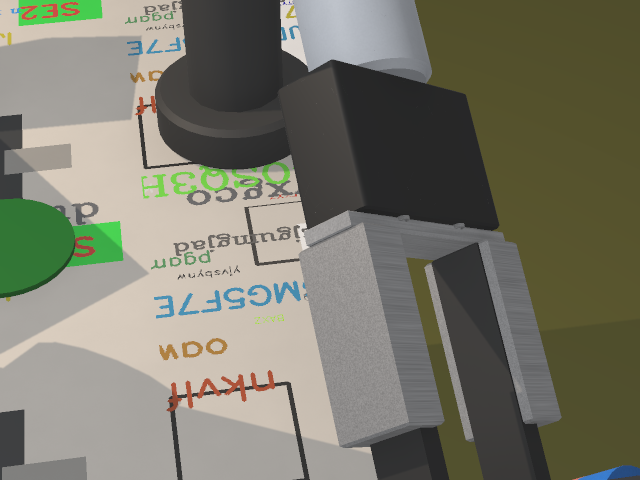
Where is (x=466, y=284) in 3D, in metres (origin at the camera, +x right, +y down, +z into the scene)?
(0.057, 0.017, 0.549)

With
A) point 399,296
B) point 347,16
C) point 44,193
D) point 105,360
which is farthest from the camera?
point 44,193

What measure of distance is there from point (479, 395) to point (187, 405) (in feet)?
1.075

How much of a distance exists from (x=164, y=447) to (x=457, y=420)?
0.876m

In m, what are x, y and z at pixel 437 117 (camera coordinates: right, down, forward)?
(0.046, -0.048, 0.552)

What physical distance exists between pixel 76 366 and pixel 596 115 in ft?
4.484

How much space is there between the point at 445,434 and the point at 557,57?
0.789m

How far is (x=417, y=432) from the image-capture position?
48.2cm

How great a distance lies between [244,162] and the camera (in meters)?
0.992

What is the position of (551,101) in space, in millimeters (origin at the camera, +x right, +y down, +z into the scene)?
(343, -205, 2111)

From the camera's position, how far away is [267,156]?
0.994 meters

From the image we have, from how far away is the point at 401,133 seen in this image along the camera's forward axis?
1.738 feet

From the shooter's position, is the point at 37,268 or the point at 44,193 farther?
the point at 44,193

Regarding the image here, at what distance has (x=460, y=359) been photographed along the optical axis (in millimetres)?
549

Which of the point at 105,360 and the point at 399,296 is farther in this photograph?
the point at 105,360

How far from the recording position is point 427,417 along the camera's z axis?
479 millimetres

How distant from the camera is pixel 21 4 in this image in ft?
3.820

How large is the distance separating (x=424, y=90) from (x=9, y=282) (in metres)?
0.439

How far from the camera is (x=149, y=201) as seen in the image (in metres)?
0.976

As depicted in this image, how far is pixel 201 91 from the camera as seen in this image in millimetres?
990

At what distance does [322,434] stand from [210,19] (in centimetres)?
29.6

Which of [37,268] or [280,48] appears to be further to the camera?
[280,48]

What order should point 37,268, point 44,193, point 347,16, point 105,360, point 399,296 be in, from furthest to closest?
point 44,193 > point 37,268 > point 105,360 > point 347,16 > point 399,296
